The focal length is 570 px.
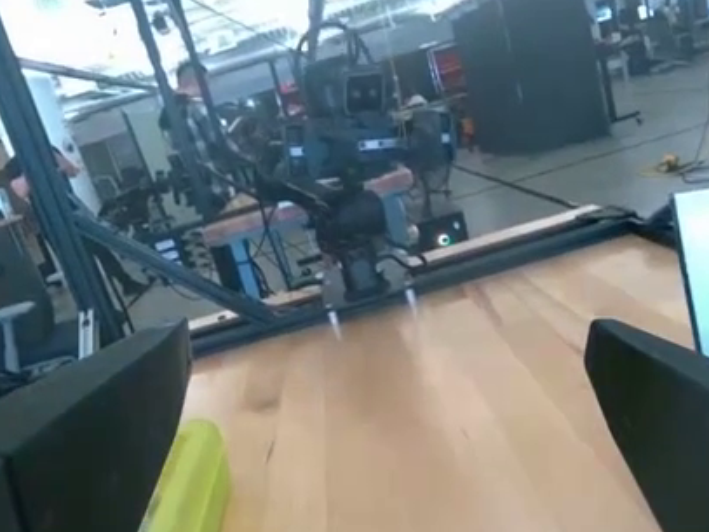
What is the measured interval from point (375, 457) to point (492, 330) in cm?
22.6

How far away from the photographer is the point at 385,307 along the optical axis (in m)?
0.775

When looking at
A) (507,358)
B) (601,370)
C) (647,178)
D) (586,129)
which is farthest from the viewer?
(586,129)

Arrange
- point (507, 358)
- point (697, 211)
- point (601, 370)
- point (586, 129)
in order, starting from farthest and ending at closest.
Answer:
1. point (586, 129)
2. point (507, 358)
3. point (697, 211)
4. point (601, 370)

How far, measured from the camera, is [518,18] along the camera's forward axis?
433.4 centimetres

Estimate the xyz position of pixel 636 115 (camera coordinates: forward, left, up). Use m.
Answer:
(4.447, -2.226, 1.184)

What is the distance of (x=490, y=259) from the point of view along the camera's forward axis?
0.796m

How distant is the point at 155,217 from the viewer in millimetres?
3286

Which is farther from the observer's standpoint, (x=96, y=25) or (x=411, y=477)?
(x=96, y=25)

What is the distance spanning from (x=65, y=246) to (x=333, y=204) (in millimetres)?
334

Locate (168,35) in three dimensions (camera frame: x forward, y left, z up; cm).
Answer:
(354.9, 120.1, 148.2)

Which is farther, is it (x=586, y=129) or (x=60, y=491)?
(x=586, y=129)

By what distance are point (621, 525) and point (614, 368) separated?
0.276m

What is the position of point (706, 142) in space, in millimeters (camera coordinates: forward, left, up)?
(3900, -2431, 856)

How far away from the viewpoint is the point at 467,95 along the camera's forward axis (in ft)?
14.728

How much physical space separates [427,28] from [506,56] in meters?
0.654

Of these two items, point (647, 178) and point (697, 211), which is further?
point (647, 178)

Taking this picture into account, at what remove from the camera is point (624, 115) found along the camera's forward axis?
4.459 m

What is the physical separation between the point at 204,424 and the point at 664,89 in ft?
16.086

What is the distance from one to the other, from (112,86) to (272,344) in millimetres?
3737

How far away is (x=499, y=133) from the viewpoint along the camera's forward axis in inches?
178.33

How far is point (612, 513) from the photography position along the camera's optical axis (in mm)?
332

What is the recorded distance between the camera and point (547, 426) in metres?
0.428
